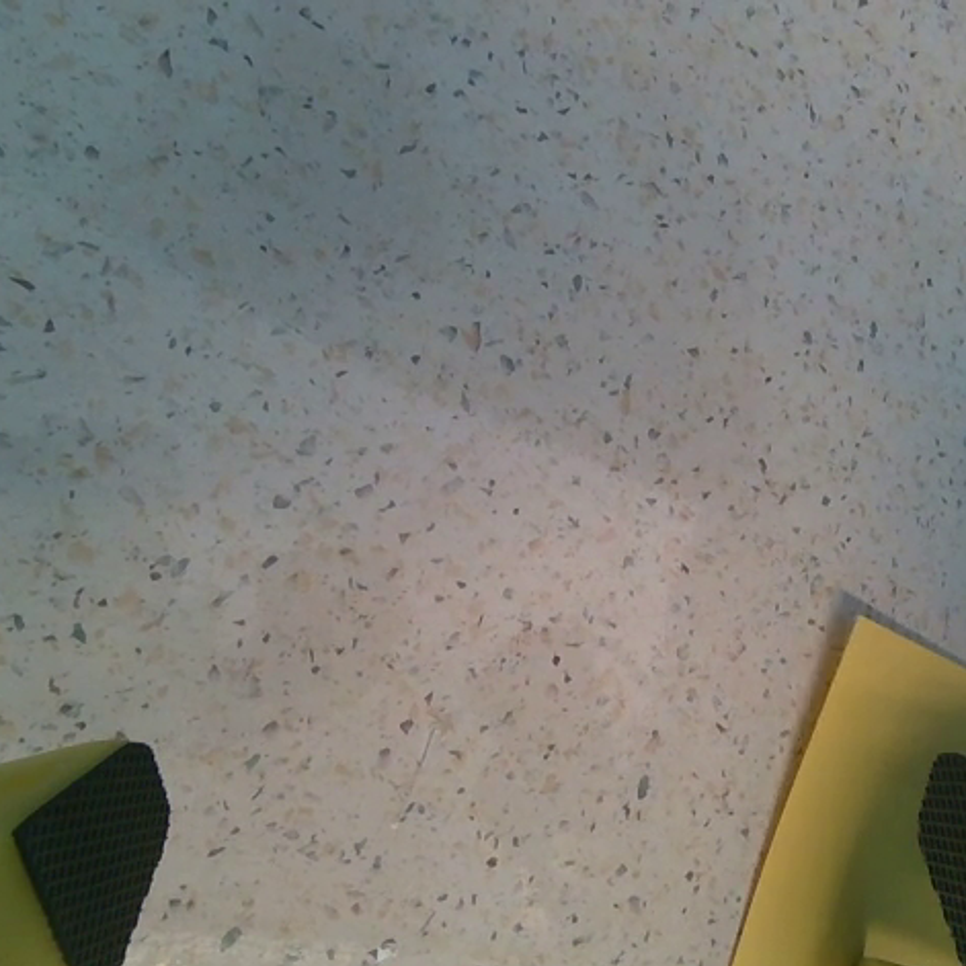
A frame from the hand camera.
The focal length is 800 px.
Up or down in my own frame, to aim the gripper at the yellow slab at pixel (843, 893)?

Move down.

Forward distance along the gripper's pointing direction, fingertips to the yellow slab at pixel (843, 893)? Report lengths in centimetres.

Approximately 8.5 centimetres.

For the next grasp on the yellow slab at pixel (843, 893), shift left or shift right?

The answer is right.

